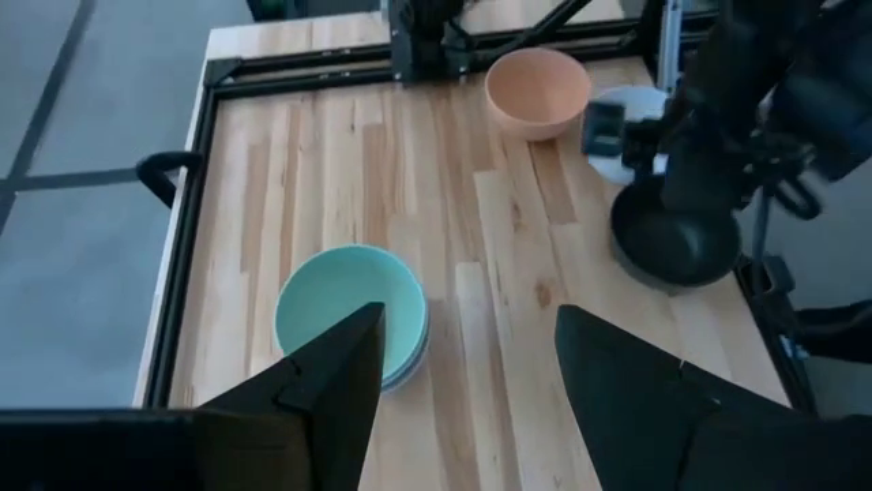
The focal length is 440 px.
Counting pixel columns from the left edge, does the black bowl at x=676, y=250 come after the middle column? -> yes
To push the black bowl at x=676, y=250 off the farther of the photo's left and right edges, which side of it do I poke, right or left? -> right
